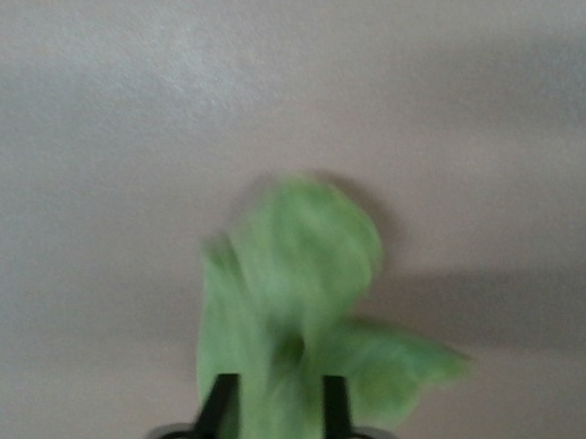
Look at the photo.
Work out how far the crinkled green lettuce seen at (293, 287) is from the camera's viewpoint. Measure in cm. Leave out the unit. 20.6
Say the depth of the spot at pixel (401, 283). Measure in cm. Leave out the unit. 21.2
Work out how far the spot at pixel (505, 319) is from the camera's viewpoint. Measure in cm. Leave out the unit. 20.7
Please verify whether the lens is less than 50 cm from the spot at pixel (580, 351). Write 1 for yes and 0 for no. 1
